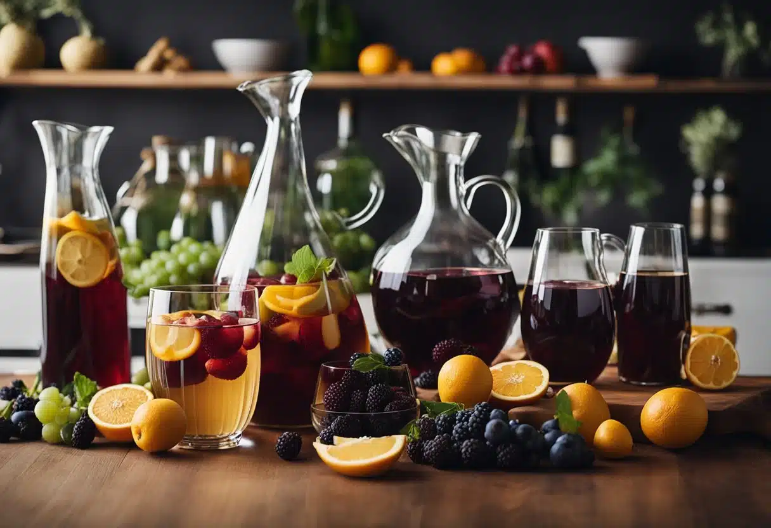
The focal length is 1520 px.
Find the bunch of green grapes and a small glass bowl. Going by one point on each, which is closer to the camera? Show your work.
Bunch of green grapes: pixel (167, 263), depth ≈ 174.9 cm
Small glass bowl: pixel (365, 418), depth ≈ 113.3 cm
Comparison: 113.3 < 174.9
Answer: small glass bowl
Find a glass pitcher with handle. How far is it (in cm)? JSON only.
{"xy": [446, 259], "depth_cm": 136.5}
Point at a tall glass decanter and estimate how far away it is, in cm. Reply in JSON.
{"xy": [290, 264], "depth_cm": 124.0}
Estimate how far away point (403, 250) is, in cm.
137.4
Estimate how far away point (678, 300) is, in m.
1.30
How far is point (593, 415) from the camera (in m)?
1.16
